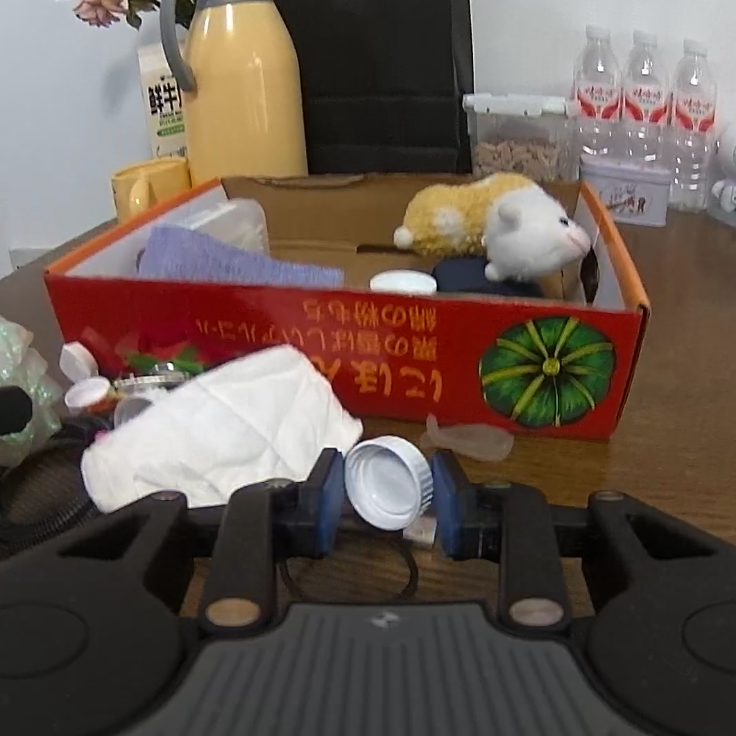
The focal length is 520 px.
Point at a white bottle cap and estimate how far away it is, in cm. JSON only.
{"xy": [388, 475], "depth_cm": 14.4}
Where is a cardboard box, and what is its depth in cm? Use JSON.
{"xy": [546, 365], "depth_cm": 21.1}
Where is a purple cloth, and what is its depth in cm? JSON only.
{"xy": [176, 253], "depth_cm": 31.2}
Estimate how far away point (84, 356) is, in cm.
27.3
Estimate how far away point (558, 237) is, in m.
0.281
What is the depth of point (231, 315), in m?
0.236
